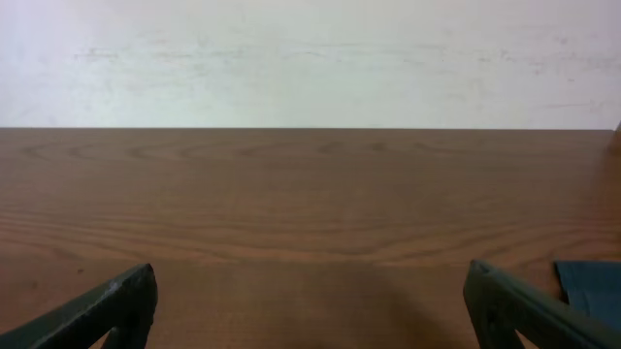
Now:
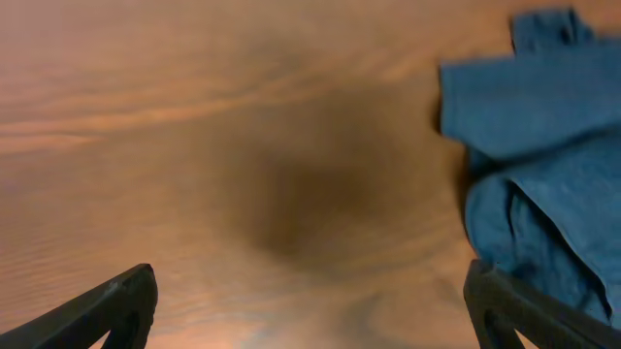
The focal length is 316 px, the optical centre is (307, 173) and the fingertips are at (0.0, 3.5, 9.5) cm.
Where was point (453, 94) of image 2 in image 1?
[576, 287]
